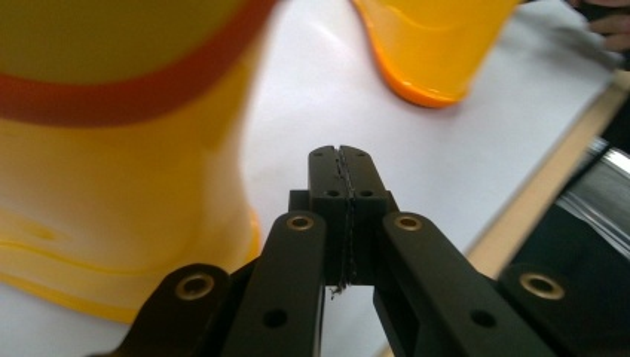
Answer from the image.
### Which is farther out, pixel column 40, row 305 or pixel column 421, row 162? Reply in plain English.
Between pixel column 40, row 305 and pixel column 421, row 162, the object deeper in the scene is pixel column 421, row 162.

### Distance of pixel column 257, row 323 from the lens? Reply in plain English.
In camera coordinates, pixel column 257, row 323 has a depth of 5.0 cm.

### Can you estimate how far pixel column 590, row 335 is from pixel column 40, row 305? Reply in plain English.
A string stretched from pixel column 40, row 305 to pixel column 590, row 335 would measure 16.3 cm.

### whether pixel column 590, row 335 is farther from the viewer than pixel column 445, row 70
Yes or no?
no

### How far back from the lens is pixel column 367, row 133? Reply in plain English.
Pixel column 367, row 133 appears at a camera distance of 20.4 cm.

